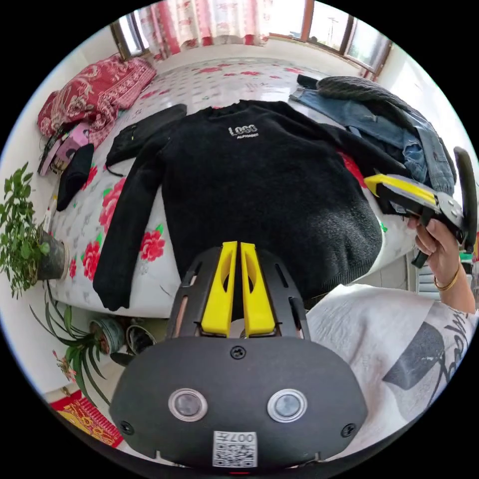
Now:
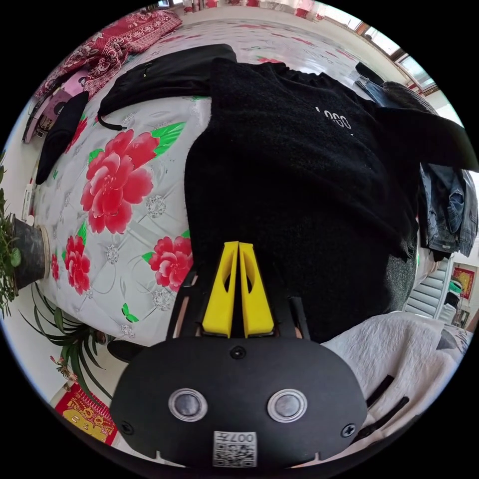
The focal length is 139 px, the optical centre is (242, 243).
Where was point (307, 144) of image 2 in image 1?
[219, 164]
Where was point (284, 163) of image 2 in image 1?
[203, 179]
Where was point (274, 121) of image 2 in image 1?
[199, 157]
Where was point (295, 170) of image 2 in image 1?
[210, 181]
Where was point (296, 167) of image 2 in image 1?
[210, 179]
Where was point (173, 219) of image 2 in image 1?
[151, 221]
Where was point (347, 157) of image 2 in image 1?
[252, 161]
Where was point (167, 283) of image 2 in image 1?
[146, 257]
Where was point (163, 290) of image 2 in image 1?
[144, 261]
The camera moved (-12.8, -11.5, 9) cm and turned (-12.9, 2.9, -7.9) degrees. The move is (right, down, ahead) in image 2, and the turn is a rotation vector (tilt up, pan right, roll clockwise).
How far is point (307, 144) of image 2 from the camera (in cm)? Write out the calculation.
In image 1: (219, 164)
Lens distortion: too large to triangulate
Depth ≈ 15.4 cm
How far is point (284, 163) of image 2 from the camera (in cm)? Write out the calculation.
In image 1: (203, 179)
Lens distortion: too large to triangulate
Depth ≈ 15.4 cm
